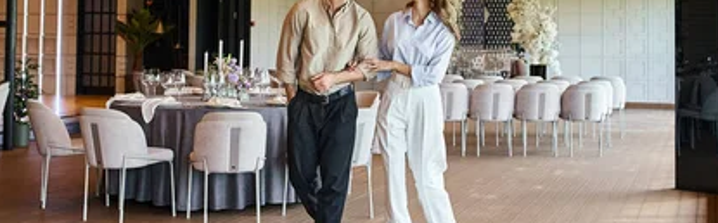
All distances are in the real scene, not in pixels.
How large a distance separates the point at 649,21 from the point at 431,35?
16.7 meters

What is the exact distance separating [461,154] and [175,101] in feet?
15.1

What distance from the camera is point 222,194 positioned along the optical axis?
6298 mm

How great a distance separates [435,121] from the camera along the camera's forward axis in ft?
14.8

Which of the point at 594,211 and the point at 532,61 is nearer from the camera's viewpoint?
the point at 594,211

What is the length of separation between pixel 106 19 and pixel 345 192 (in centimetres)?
1738

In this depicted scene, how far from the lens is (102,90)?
2089 centimetres

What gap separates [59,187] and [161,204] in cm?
145

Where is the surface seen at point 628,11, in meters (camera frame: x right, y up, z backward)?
(5.89, 2.19, -20.14)

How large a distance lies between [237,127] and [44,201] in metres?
1.76

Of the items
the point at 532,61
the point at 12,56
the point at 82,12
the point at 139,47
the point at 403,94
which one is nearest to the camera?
the point at 403,94

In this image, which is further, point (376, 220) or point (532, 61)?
point (532, 61)

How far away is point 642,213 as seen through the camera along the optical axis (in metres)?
6.60

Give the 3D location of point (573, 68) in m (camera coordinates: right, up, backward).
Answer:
(4.77, 0.96, -20.49)

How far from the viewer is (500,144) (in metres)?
11.9

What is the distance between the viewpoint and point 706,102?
7618mm

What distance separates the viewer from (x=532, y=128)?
1442 cm

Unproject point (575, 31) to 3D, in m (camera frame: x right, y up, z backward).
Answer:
(4.78, 1.76, -20.38)

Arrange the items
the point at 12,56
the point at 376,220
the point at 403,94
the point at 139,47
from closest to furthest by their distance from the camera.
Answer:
the point at 403,94 < the point at 376,220 < the point at 12,56 < the point at 139,47

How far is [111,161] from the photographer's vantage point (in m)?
5.85

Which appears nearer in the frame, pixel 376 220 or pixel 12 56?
pixel 376 220

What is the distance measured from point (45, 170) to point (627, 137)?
9043 mm

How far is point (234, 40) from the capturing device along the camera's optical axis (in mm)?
15526
